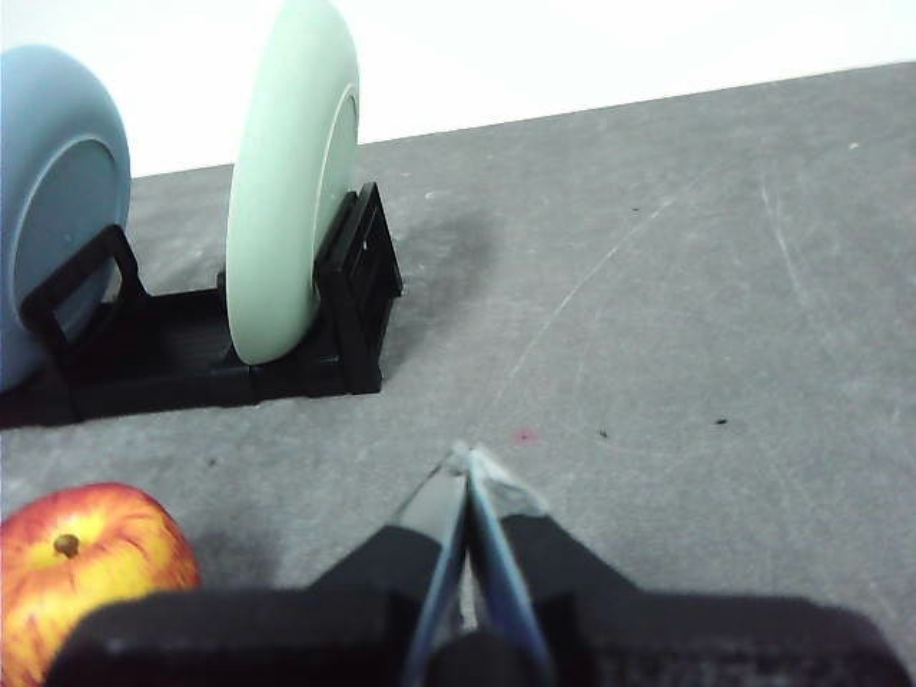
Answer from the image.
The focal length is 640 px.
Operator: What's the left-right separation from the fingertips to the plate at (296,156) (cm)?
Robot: left by 7.3 cm
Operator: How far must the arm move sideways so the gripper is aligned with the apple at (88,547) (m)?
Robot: left by 0.126 m
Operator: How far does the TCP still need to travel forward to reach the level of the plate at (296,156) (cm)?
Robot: 17.1 cm
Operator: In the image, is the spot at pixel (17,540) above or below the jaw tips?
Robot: below
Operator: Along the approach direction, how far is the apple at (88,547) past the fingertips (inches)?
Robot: 2.4 in
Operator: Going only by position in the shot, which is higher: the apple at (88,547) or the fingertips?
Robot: the fingertips
